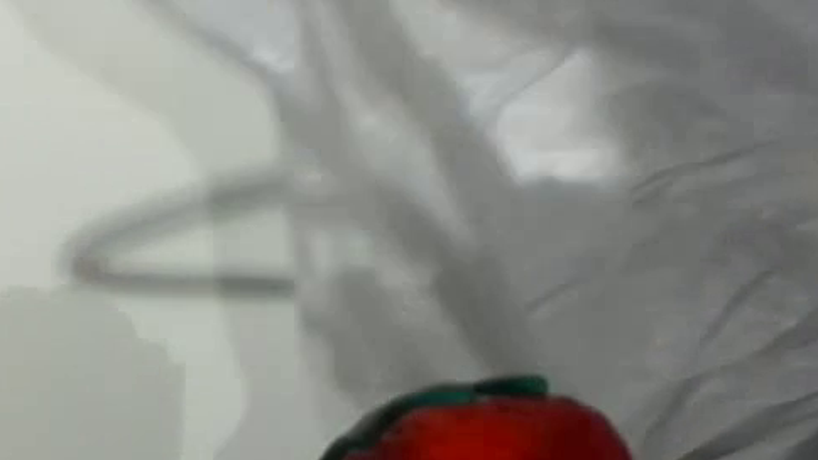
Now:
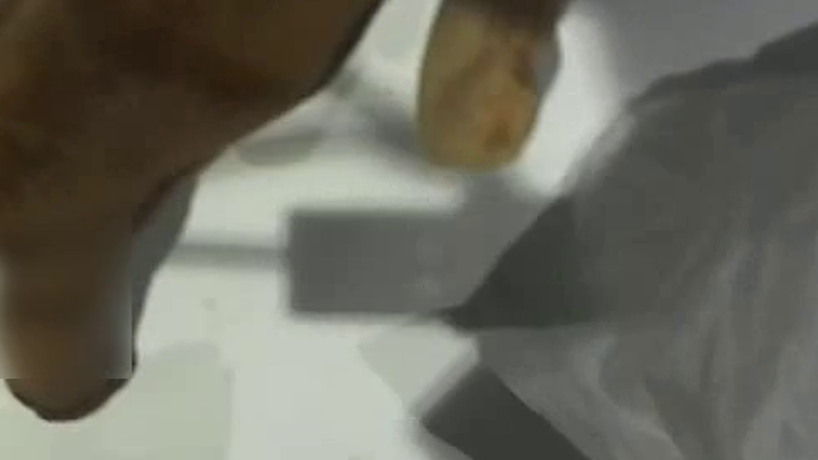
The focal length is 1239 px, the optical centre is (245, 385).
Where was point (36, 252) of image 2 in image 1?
out of view
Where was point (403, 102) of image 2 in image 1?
out of view
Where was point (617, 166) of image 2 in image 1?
out of view
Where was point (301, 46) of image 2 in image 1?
out of view
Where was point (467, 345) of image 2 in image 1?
out of view
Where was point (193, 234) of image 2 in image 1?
out of view
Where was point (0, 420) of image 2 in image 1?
out of view
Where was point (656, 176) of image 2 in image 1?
out of view
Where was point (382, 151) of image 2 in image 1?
out of view
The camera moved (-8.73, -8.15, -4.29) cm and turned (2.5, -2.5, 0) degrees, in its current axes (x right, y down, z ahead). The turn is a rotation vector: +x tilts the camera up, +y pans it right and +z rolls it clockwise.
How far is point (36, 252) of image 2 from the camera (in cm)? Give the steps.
In image 1: out of view, so can't triangulate
Estimated depth ≈ 25.3 cm
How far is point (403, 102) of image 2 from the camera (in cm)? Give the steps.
In image 1: out of view, so can't triangulate
Estimated depth ≈ 31.2 cm
